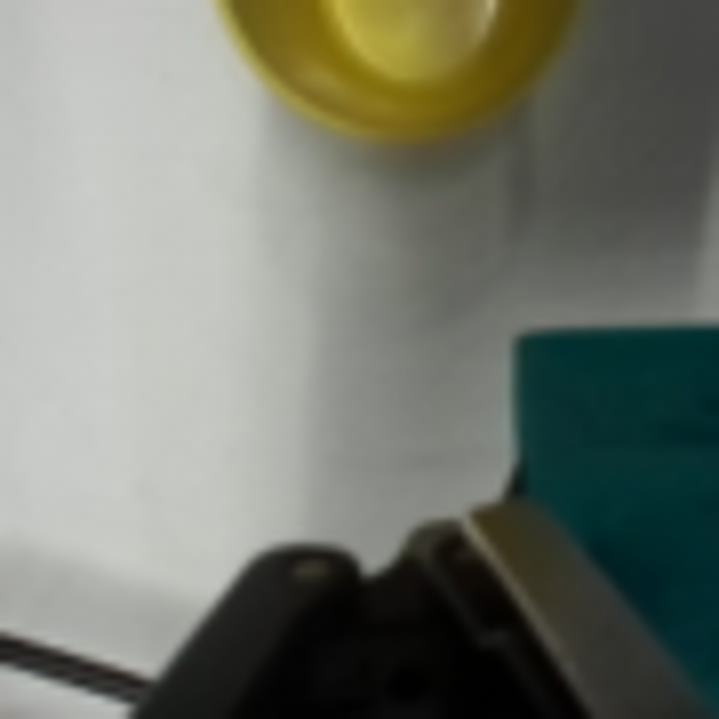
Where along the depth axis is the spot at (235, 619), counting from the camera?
10.3cm from the camera.
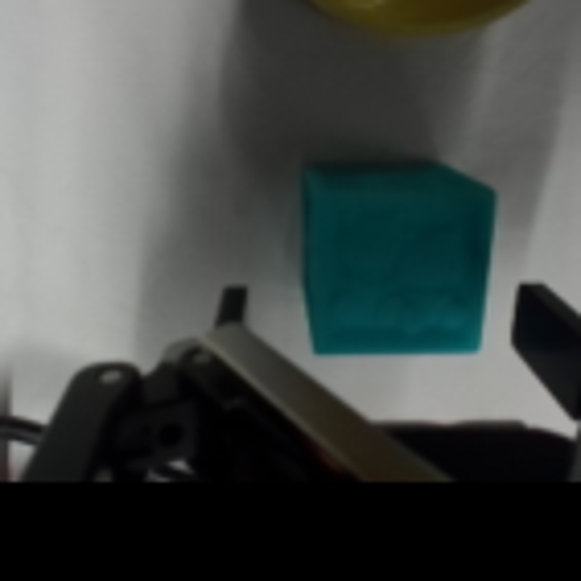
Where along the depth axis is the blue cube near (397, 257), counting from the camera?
15.8cm from the camera.
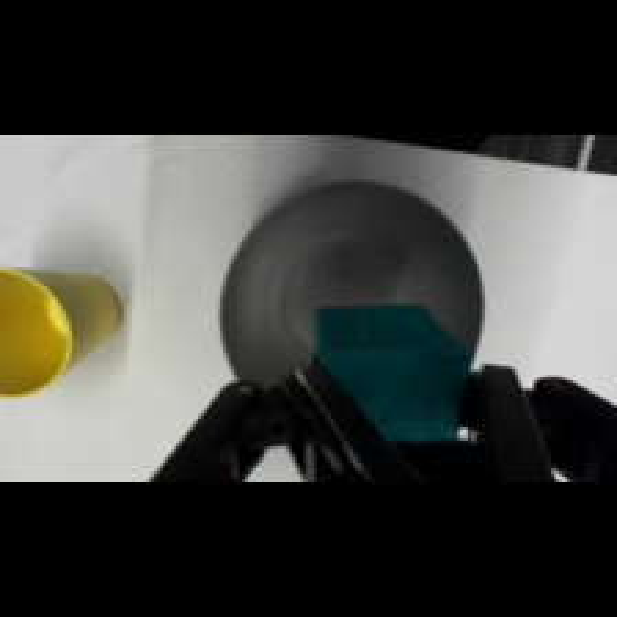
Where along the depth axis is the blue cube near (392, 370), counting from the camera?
11.7cm from the camera.
